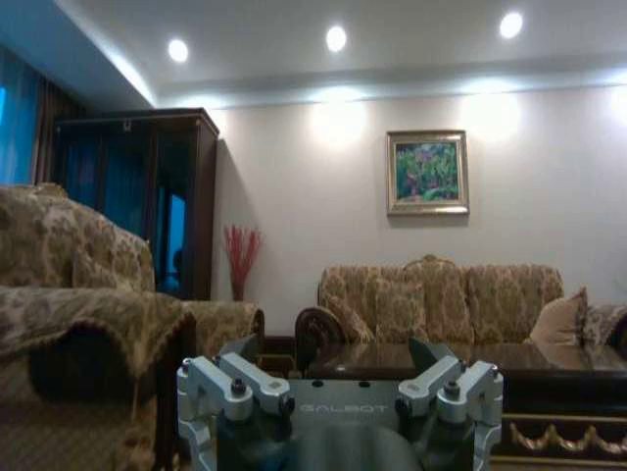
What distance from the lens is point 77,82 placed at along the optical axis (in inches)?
122.95

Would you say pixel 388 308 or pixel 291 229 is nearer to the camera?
pixel 388 308

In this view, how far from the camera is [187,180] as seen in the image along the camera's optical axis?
298.8cm

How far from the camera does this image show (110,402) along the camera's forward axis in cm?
78.5

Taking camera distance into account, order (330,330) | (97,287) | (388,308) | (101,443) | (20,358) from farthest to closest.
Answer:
(388,308) → (330,330) → (97,287) → (101,443) → (20,358)

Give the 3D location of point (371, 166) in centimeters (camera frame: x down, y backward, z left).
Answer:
(-54.7, -323.7, -53.3)

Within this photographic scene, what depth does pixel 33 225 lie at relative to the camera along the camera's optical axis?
1.154 m

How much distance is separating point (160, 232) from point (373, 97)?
7.786ft

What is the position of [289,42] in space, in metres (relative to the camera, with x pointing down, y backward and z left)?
(-1.390, -3.002, 0.288)

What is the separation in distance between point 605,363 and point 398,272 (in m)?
1.747

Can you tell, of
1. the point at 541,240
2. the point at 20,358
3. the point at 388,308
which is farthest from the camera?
the point at 541,240

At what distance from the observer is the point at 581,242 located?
2942 mm

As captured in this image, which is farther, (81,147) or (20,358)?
(81,147)

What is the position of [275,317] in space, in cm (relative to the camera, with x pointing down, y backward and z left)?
(58.7, -310.8, 43.2)

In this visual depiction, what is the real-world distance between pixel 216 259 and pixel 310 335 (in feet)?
4.972

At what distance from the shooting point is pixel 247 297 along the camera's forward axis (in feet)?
10.324

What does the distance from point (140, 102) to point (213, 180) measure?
3.453ft

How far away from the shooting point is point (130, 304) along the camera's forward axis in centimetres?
80.9

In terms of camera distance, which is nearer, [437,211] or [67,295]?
[67,295]

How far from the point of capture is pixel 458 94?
326.0cm

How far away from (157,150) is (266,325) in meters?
1.650

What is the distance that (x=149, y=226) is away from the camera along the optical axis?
2933 millimetres

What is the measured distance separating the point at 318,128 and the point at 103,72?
6.905 ft
